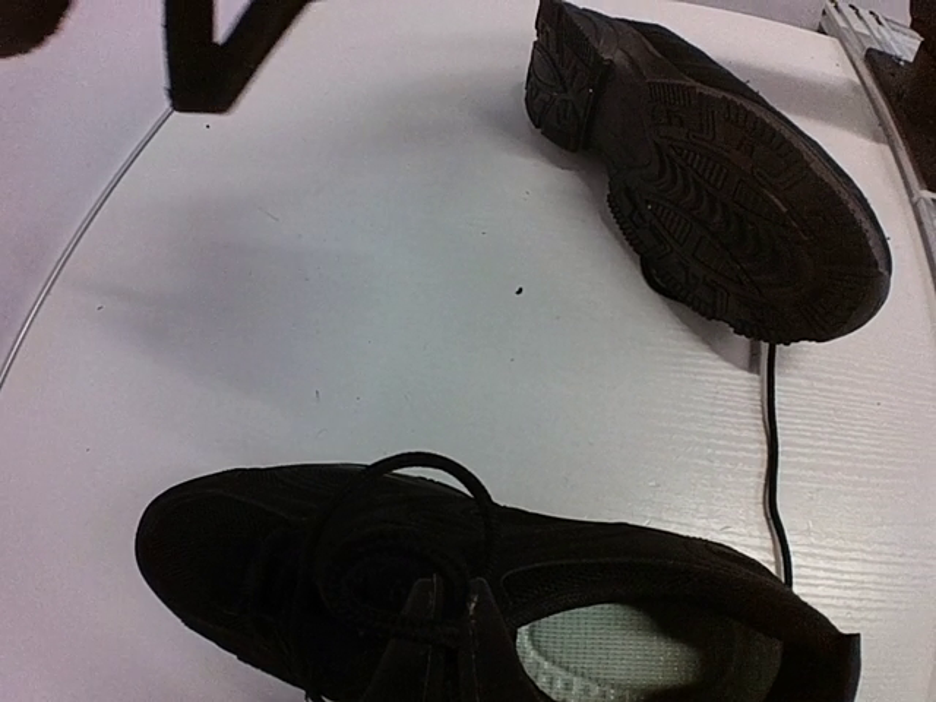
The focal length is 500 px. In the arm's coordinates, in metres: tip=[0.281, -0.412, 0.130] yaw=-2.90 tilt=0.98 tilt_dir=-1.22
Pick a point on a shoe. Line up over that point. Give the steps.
Shoe: pixel (742, 215)
Where the gripper would land: (501, 598)
Offset right in the image ~ 0.116 m
Offset up in the image ~ 0.138 m
Image right, in the arm's axes = (cos(yaw), sin(yaw)) = (cos(-2.90), sin(-2.90)) = (-0.971, -0.239)
Image up, in the arm's axes = (-sin(yaw), cos(yaw)) = (0.239, -0.971)
Move = offset right * image right + offset up * image up = 0.116 * (-0.971, -0.239) + 0.138 * (0.239, -0.971) = (-0.080, -0.162) m
Goal = tip + move = (0.281, -0.412) + (-0.080, -0.162) = (0.201, -0.574) m
Length of the move = sqrt((-0.080)**2 + (-0.162)**2) = 0.181 m
Lined up before moving (within 0.02 m)? 0.181 >= 0.02, so no
